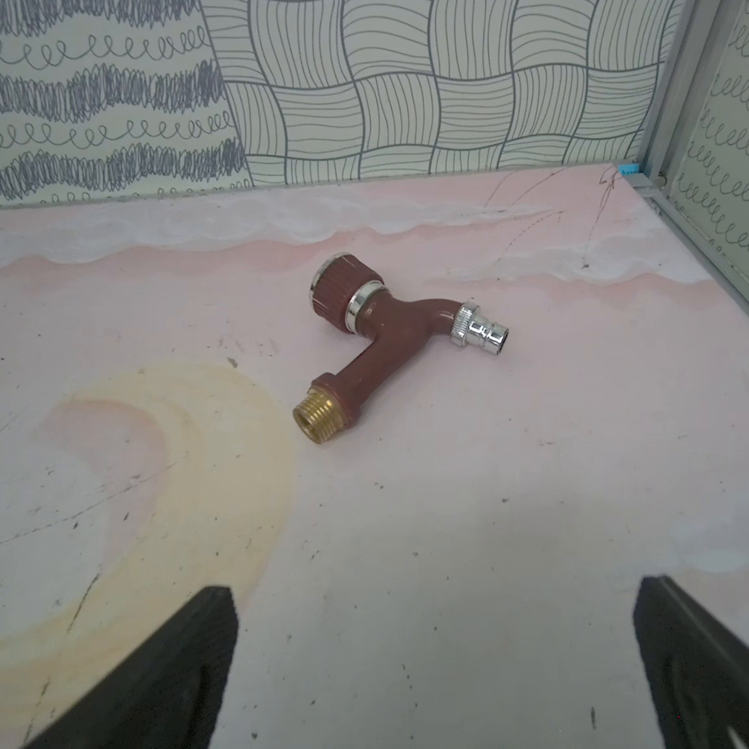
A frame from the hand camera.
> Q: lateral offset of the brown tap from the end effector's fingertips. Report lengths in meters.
left: 0.025 m
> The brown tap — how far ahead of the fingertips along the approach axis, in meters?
~0.143 m
